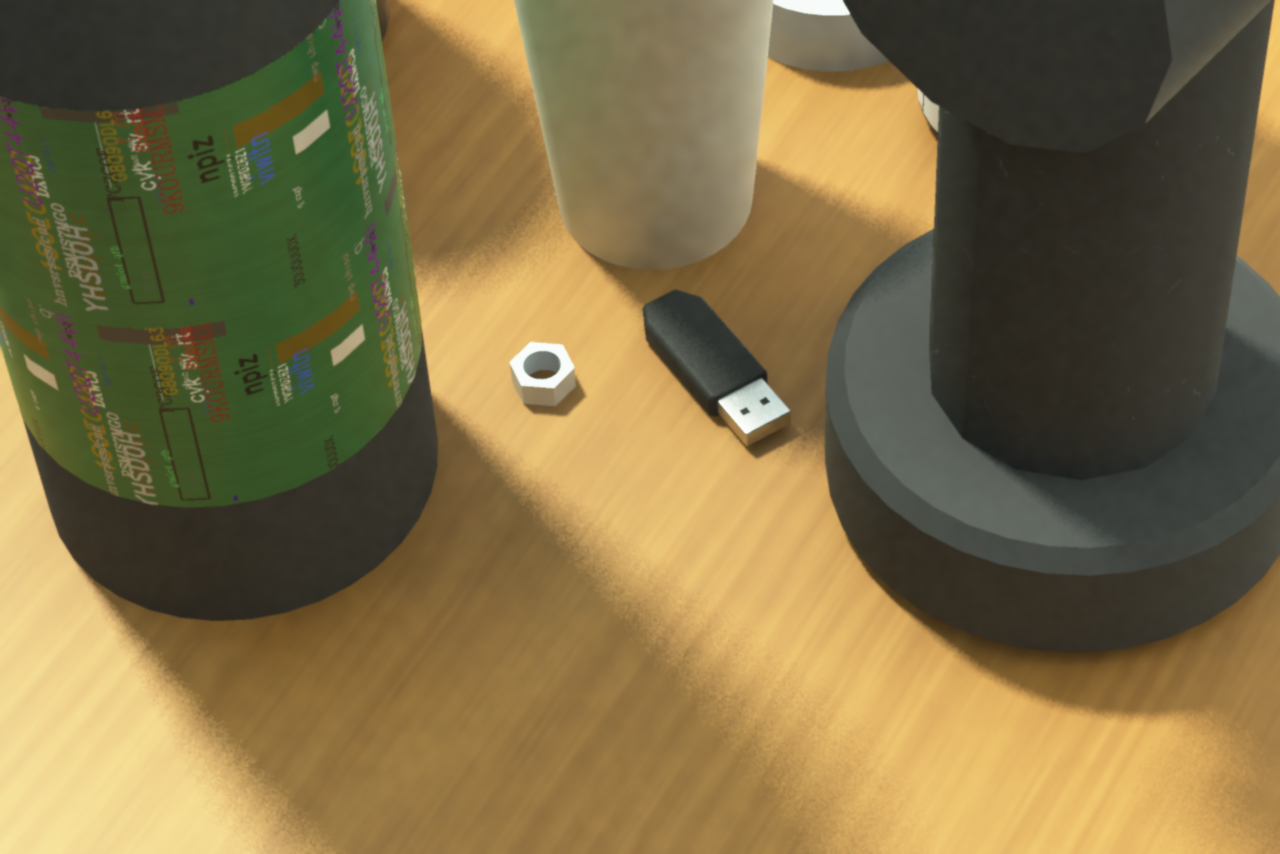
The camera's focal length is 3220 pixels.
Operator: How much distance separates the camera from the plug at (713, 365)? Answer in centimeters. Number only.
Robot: 72.6
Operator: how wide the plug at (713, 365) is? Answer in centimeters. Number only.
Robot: 1.7
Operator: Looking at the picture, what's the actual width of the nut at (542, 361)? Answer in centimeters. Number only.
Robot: 1.4
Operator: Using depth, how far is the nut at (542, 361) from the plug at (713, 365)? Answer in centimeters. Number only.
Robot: 4.0
